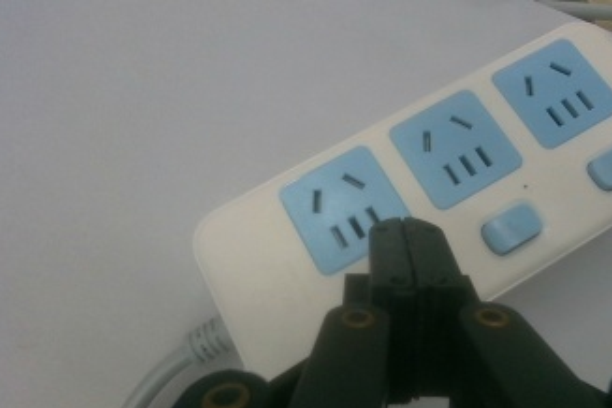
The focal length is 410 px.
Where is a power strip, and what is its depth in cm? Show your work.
Pixel: (536, 152)
Opposite edges: (399, 113), (497, 296)
Size in pixels = sqrt((497 - 399)^2 + (296 - 113)^2) = 208 px
Actual size: about 6.9 cm
Depth = focal length * actual size / size in pixels = 410 * 6.9 / 208 = 13.6 cm
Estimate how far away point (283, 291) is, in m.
0.126
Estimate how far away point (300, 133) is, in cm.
17.3
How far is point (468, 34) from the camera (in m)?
0.184
